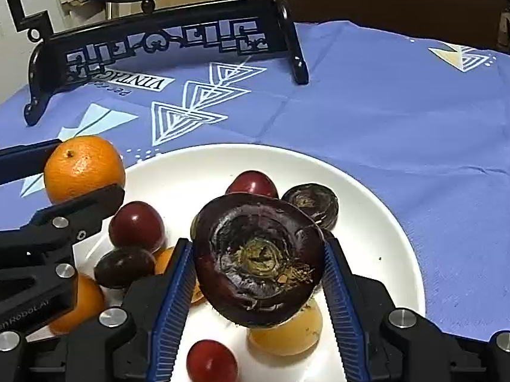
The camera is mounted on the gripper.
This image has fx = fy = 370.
Please work out how wide the dark purple fruit at <258, 251> is. (Unit: cm) Number only.
4.0

Between the pale yellow fruit at <295, 334> and the red fruit at <212, 364>, what's the distance in cm? Number only.
4.7

Estimate the camera's range to the dark purple fruit at <258, 251>. (Unit: cm) Number only.
11.0

